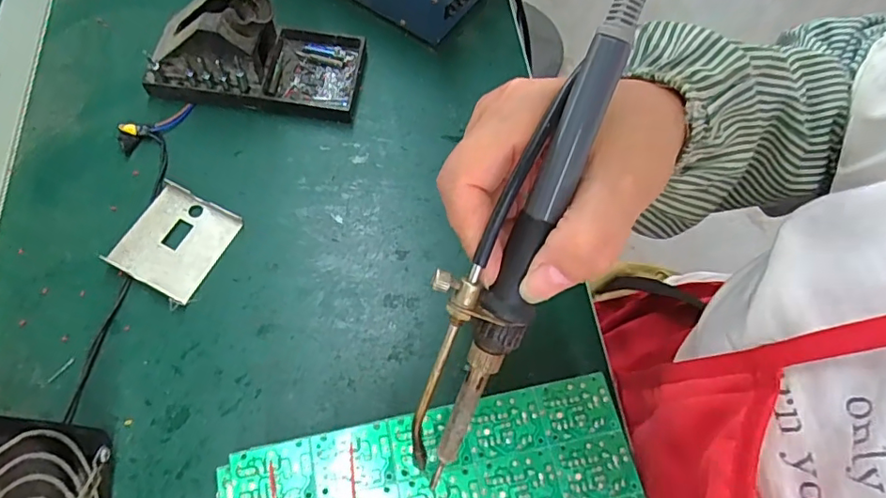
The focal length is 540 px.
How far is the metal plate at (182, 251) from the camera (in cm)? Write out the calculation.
Opposite edges: (201, 198), (141, 283)
True size ≈ 7.1 cm
Size in pixels = √((201 - 141)² + (283 - 198)²) = 104 px
Depth = focal length × true size / size in pixels = 540 × 7.1 / 104 = 36.9 cm
